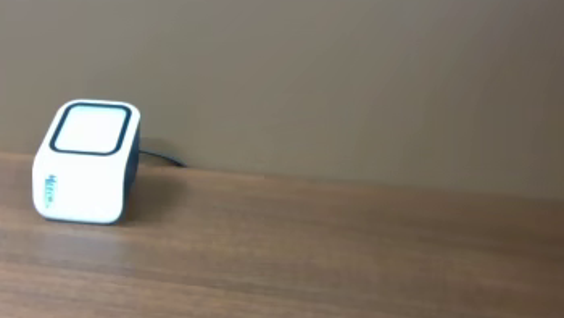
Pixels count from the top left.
what depth is pixel column 213, row 218 at
In mm, please. Answer: 525
Between pixel column 398, row 217 and pixel column 463, row 297, which is further from where the shot was taken? Answer: pixel column 398, row 217
Check whether the distance from the camera to pixel column 432, row 36 exceeds 1000 millimeters. Answer: nope
Which object has the greater depth, pixel column 178, row 204 or pixel column 263, row 157? Answer: pixel column 263, row 157
How much distance lies between pixel column 463, row 297 and pixel column 432, row 36, point to point? In mm, please. Answer: 276
